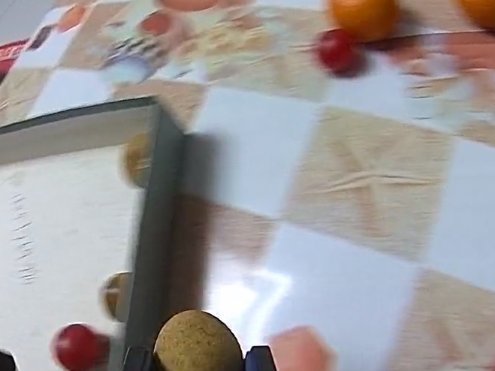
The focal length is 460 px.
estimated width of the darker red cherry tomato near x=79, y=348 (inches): 0.9
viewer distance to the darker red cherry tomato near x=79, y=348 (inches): 7.8
